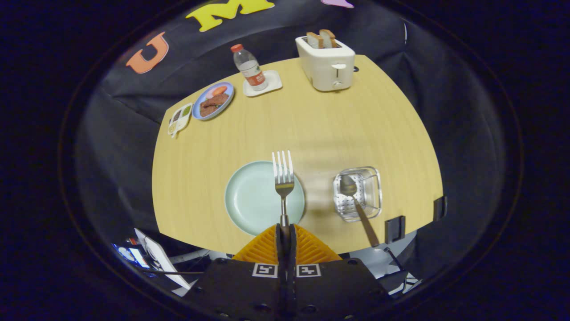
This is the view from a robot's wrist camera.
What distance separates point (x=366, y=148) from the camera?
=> 31.9 cm
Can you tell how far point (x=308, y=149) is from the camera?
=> 34.3 cm
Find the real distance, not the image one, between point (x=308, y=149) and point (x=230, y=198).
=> 23.9 cm
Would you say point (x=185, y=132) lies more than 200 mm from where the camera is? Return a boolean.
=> true
